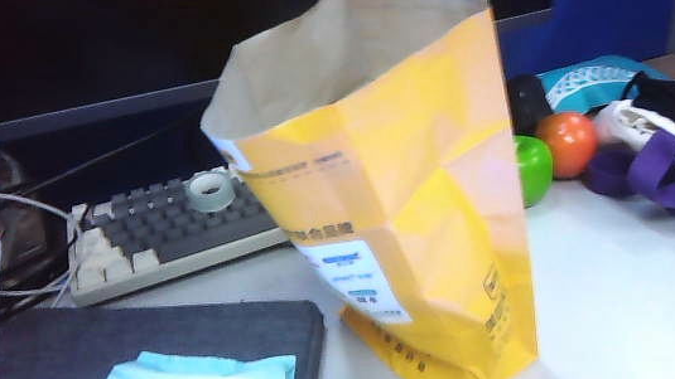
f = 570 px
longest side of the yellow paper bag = 26.3 centimetres.
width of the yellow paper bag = 13.4 centimetres.
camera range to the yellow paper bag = 25.2 centimetres.
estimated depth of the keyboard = 57.2 centimetres.
